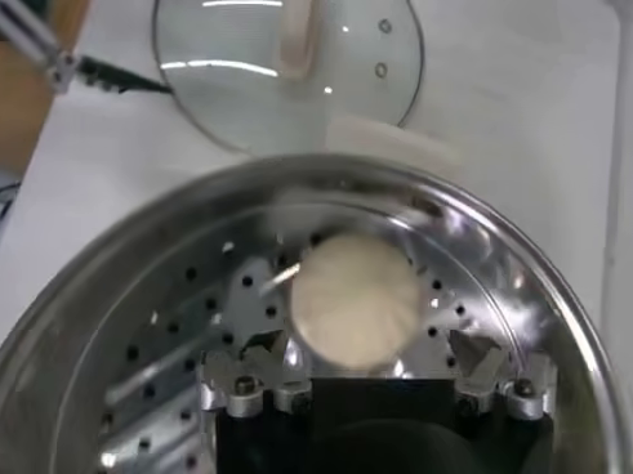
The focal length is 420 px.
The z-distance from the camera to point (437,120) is 45.6 cm.
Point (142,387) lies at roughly 24.0 cm from the camera.
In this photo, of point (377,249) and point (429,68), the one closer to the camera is point (377,249).
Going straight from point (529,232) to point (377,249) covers 29.0 cm.
